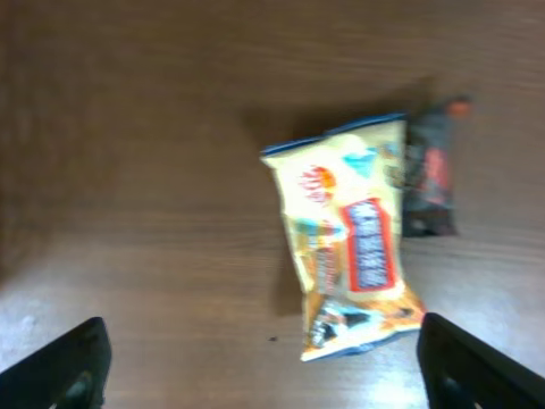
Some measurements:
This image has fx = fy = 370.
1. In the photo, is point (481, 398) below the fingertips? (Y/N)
Y.
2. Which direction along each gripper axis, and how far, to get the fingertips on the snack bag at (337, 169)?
6.4 centimeters right, 4.5 centimeters down, 24.2 centimeters forward.
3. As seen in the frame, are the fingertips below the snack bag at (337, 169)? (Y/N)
Y.
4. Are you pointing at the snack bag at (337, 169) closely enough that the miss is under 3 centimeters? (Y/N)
N.
